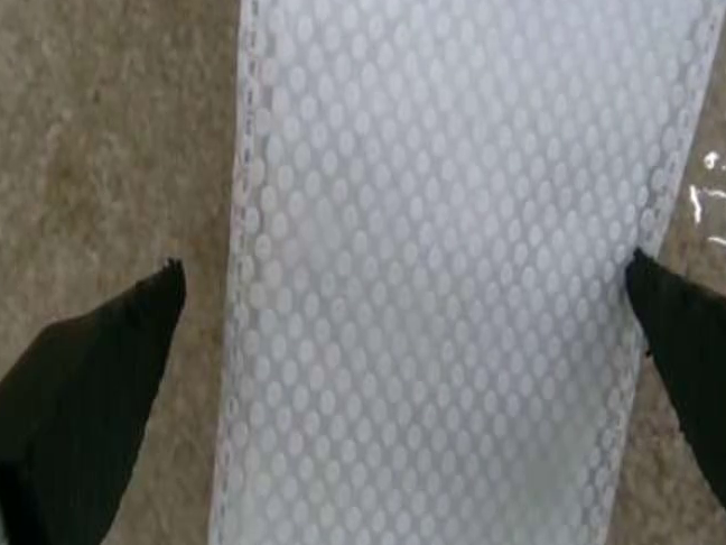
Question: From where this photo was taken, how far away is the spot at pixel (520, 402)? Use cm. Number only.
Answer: 14.8

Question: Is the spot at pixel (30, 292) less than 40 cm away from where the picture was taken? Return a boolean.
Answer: True

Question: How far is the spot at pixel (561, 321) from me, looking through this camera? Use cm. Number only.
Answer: 14.5

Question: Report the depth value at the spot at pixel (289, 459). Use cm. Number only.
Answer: 14.1

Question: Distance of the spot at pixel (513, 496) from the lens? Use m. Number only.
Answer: 0.152

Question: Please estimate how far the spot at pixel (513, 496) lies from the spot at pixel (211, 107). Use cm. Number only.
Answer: 12.2

